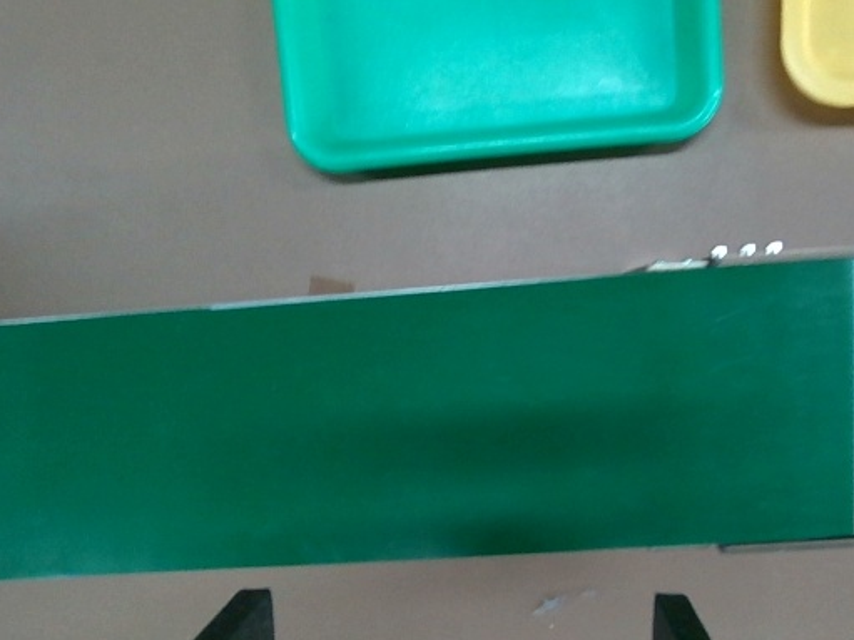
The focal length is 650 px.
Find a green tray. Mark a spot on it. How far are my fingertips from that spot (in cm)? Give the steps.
Where the fingertips would meet: pixel (469, 610), depth ≈ 16.4 cm
Green tray: pixel (492, 55), depth ≈ 38.8 cm
Ahead = object depth - fingertip depth = 38.8 - 16.4 = 22.4 cm
Right of the fingertips ≈ -0.1 cm
Down from the fingertips ≈ -25.3 cm
Total distance = √(ahead² + right² + down²) = √(22.4² + (-0.1)² + (-25.3)²) = 33.8 cm
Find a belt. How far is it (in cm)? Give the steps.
Pixel: (408, 415)
Edge pixels: (409, 292), (424, 558)
Apparent size = √((424 - 409)² + (558 - 292)²) = 266 px
Actual size ≈ 14.6 cm
Depth = focal length × actual size / apparent size = 650 × 14.6 / 266 = 35.7 cm
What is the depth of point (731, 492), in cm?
34.8
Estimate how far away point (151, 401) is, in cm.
35.7
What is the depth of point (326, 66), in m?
0.394
